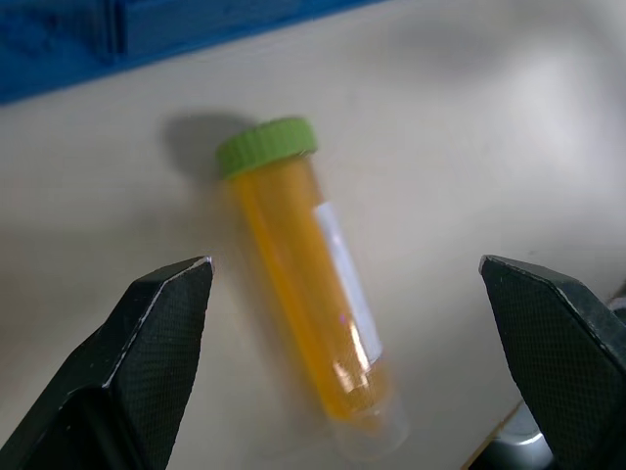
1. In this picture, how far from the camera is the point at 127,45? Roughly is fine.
0.12 meters
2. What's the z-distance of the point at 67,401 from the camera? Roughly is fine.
0.05 meters
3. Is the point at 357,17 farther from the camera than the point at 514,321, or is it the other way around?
the point at 357,17
